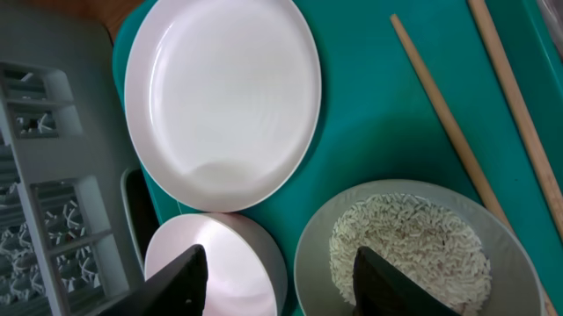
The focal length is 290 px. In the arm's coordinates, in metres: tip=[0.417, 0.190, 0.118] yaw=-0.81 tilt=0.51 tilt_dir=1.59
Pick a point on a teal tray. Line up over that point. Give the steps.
Teal tray: at (380, 140)
Going straight down, the gripper lands at: (335, 201)
Gap right in the image ≈ 0.023 m
Gap up in the image ≈ 0.037 m
Image right, in the arm's axes = (cos(yaw), sin(yaw)) = (cos(-0.81), sin(-0.81)) = (0.689, -0.724)
Image up, in the arm's axes = (-sin(yaw), cos(yaw)) = (0.724, 0.689)
Move = gap right × image right + gap up × image up = 0.023 × (0.689, -0.724) + 0.037 × (0.724, 0.689) = (0.043, 0.009) m
Target = tip + move = (0.417, 0.190) + (0.043, 0.009) = (0.460, 0.199) m
Distance to move = √(0.043² + 0.009²) = 0.044 m
Already lined up (within 0.02 m)? 0.044 ≥ 0.02, so no
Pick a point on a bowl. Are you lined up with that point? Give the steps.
Bowl: at (516, 298)
Going straight down, the gripper lands at: (335, 201)
Gap right in the image ≈ 0.096 m
Gap up in the image ≈ -0.044 m
Image right, in the arm's axes = (cos(yaw), sin(yaw)) = (cos(-0.81), sin(-0.81)) = (0.689, -0.724)
Image up, in the arm's axes = (-sin(yaw), cos(yaw)) = (0.724, 0.689)
Move = gap right × image right + gap up × image up = 0.096 × (0.689, -0.724) + (-0.044) × (0.724, 0.689) = (0.034, -0.100) m
Target = tip + move = (0.417, 0.190) + (0.034, -0.100) = (0.451, 0.090) m
Distance to move = √(0.034² + (-0.100)²) = 0.106 m
Lined up (within 0.02 m)? 0.106 ≥ 0.02, so no
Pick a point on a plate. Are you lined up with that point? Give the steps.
Plate: at (223, 74)
Going straight down, the gripper lands at: (335, 201)
Gap right in the image ≈ -0.101 m
Gap up in the image ≈ 0.091 m
Image right, in the arm's axes = (cos(yaw), sin(yaw)) = (cos(-0.81), sin(-0.81)) = (0.689, -0.724)
Image up, in the arm's axes = (-sin(yaw), cos(yaw)) = (0.724, 0.689)
Move = gap right × image right + gap up × image up = -0.101 × (0.689, -0.724) + 0.091 × (0.724, 0.689) = (-0.004, 0.136) m
Target = tip + move = (0.417, 0.190) + (-0.004, 0.136) = (0.413, 0.326) m
Distance to move = √((-0.004)² + 0.136²) = 0.136 m
Lined up (within 0.02 m)? 0.136 ≥ 0.02, so no
